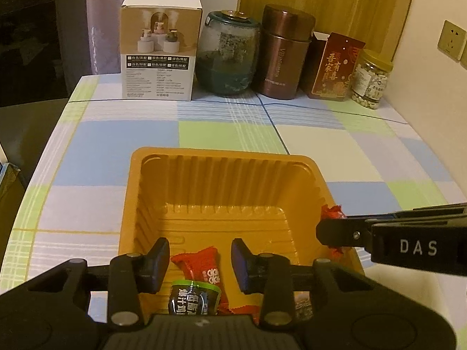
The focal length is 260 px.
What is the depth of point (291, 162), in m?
0.295
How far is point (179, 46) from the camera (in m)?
0.399
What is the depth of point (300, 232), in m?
0.283
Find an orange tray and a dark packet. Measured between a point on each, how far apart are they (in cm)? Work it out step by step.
Orange tray: pixel (199, 199), depth ≈ 30.7 cm
Dark packet: pixel (190, 297), depth ≈ 20.9 cm
Offset in the image plane ≈ 7.9 cm
Depth offset = 30.7 - 20.9 = 9.8 cm
Total distance = sqrt(offset in the image plane^2 + depth offset^2) = sqrt(7.9^2 + 9.8^2) = 12.6 cm
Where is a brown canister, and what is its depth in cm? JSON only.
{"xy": [287, 28], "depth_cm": 42.8}
